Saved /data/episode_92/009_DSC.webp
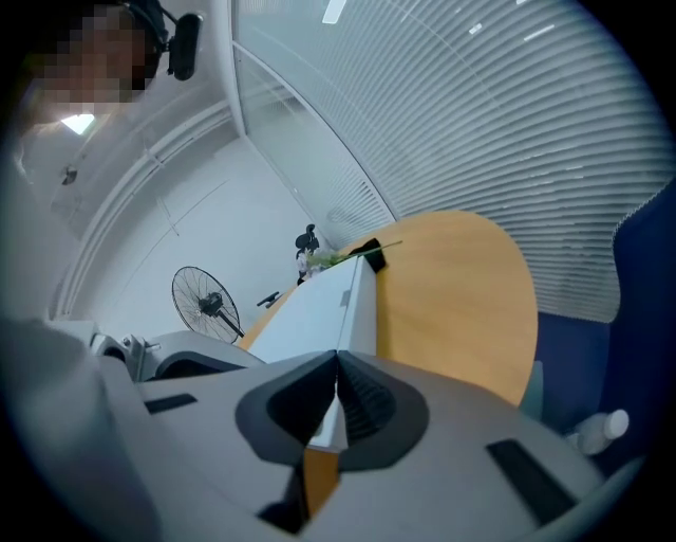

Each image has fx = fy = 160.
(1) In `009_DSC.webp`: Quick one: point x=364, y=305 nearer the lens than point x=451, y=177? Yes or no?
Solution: Yes
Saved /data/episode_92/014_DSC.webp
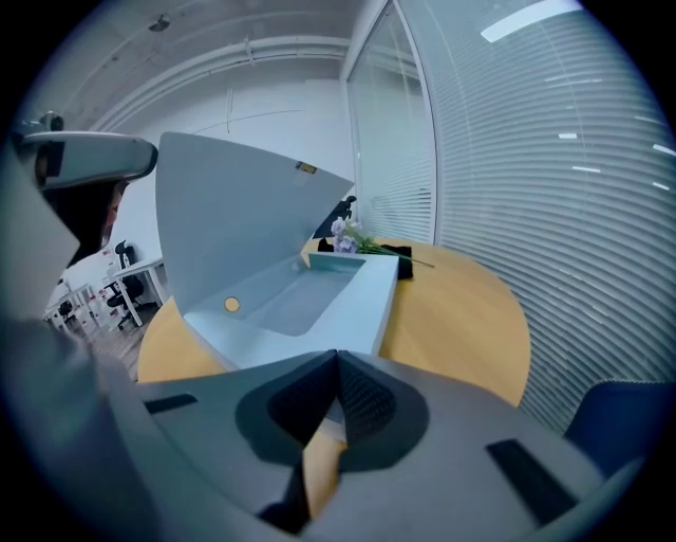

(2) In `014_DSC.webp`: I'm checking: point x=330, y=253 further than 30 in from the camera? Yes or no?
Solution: No
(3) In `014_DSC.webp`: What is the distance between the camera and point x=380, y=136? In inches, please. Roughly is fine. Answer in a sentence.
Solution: The depth at point x=380, y=136 is 36 in.
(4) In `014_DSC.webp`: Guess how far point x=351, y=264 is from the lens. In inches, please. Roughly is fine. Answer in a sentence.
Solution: Point x=351, y=264 lies at roughly 14 in from the camera.
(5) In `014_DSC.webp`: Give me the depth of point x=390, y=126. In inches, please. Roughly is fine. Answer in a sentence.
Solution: Looking through the camera, point x=390, y=126 is about 31 in away.
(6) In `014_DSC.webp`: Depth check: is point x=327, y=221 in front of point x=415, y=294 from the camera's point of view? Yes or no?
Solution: No
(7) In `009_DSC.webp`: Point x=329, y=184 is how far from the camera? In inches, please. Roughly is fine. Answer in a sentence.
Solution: The estimated depth of point x=329, y=184 from the camera is 38 in.
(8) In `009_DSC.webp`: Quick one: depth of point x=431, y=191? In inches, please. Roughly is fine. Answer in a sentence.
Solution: The distance from the camera to point x=431, y=191 is 19 in.
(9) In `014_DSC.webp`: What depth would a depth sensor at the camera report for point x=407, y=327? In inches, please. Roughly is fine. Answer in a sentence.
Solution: The camera is separated from point x=407, y=327 by 8 in.
